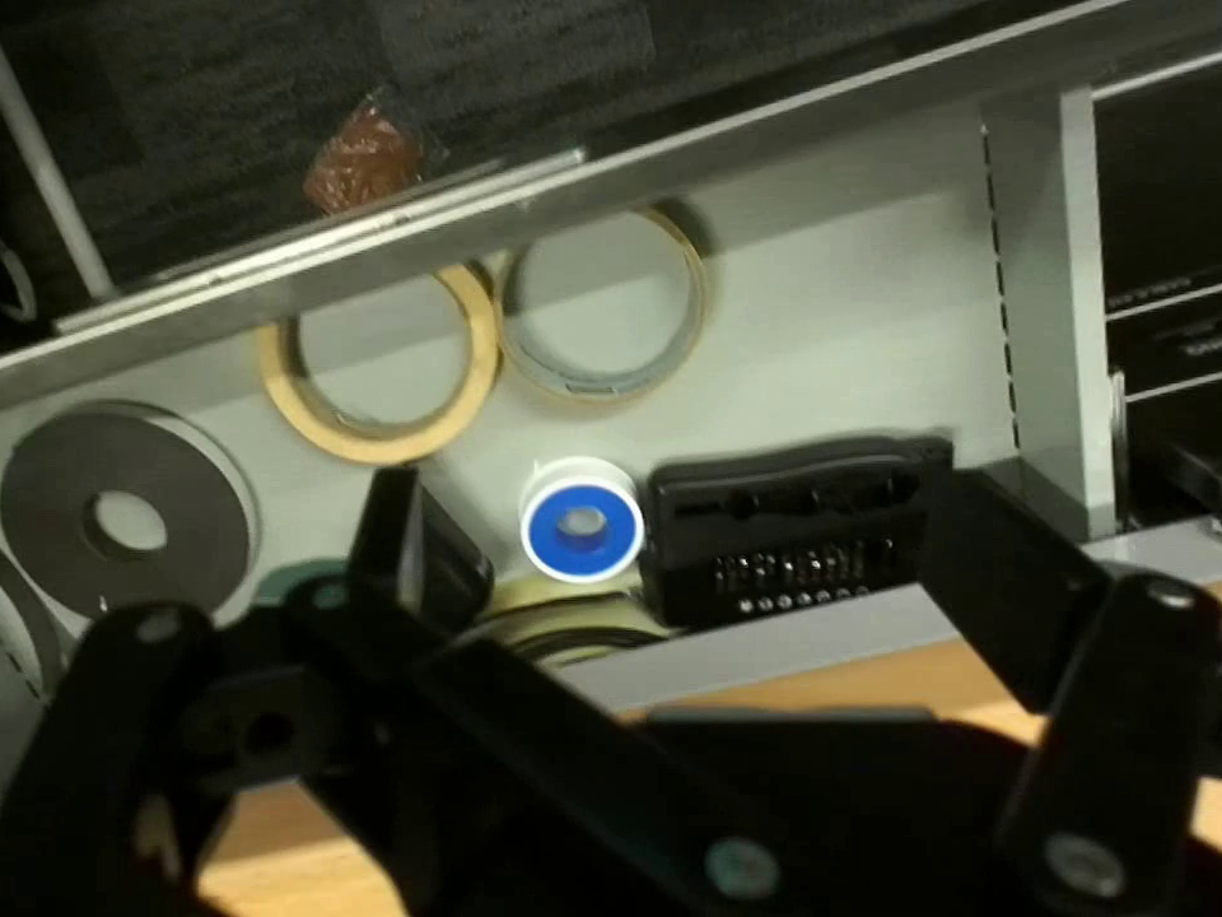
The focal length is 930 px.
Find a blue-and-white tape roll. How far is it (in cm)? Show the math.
Location: (581, 511)
Edge pixels: (582, 456), (582, 582)
Apparent size = 582 − 456 = 126 px
Physical size ≈ 5.7 cm
Distance from the camera = focal length × physical size / apparent size = 930 × 5.7 / 126 = 42.1 cm
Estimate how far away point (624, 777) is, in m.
0.076
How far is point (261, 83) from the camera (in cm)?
115.0
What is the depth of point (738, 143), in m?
0.311
